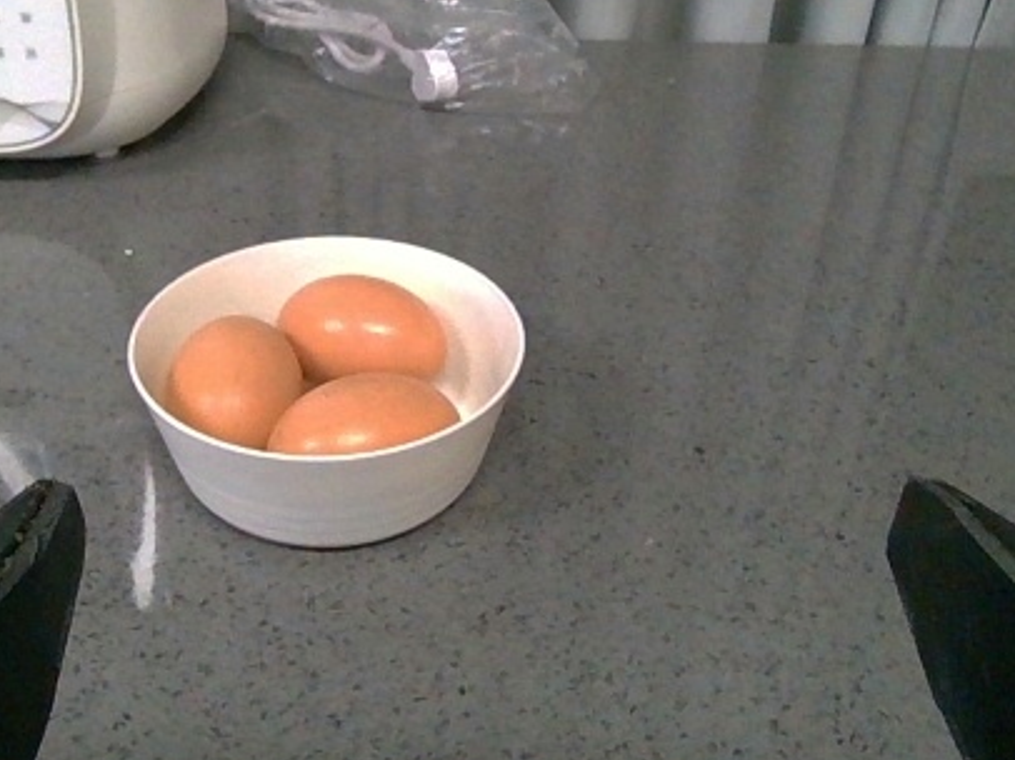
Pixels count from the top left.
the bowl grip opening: 10.9 centimetres
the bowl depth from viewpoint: 26.9 centimetres
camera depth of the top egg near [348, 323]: 32.1 centimetres
